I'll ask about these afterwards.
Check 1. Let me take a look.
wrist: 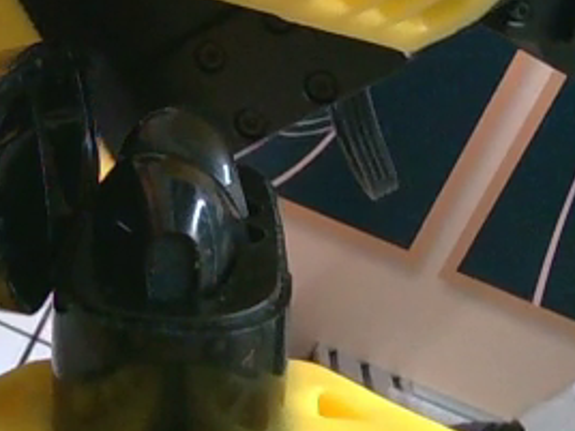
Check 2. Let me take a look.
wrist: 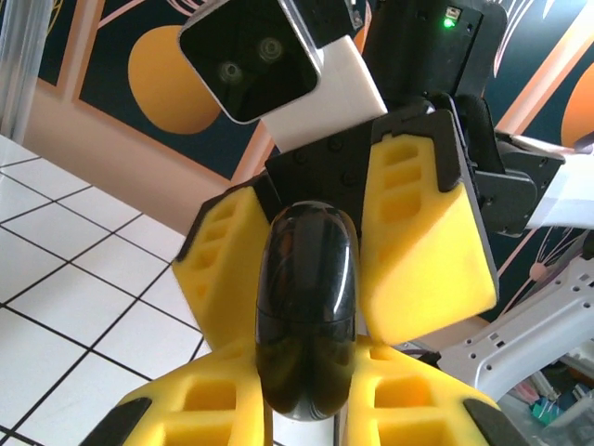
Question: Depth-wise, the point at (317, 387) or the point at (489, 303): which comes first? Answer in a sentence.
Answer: Looking at the point at (317, 387) and the point at (489, 303), the camera sits closer to the point at (317, 387).

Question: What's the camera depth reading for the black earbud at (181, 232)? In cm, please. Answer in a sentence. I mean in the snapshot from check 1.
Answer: The distance from the camera to the black earbud at (181, 232) comes out to 6.7 cm.

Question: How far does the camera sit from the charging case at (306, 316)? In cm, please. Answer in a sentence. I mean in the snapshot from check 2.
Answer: Measured from the camera, the charging case at (306, 316) is 6.4 cm away.

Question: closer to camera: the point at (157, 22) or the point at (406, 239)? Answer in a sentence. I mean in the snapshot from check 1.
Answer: Of the point at (157, 22) and the point at (406, 239), the camera is closer to the point at (157, 22).

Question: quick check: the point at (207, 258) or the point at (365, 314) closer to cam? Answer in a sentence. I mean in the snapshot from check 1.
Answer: In the comparison between the point at (207, 258) and the point at (365, 314), the closer to the camera is the point at (207, 258).

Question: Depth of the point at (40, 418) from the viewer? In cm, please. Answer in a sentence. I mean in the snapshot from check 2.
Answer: The picture puts the point at (40, 418) at a depth of 31.2 cm.

